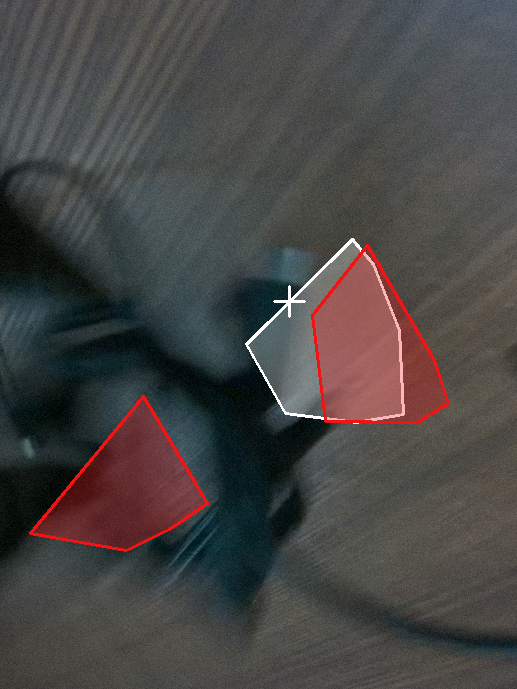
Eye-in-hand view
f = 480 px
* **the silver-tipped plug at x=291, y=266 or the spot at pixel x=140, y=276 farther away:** the spot at pixel x=140, y=276
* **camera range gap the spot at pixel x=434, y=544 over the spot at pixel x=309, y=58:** 29mm
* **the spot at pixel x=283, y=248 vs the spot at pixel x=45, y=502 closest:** the spot at pixel x=45, y=502
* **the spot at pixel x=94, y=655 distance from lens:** 348mm
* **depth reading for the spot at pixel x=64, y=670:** 377mm
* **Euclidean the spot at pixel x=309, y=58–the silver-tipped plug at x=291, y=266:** 69mm
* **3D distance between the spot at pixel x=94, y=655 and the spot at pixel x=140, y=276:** 306mm
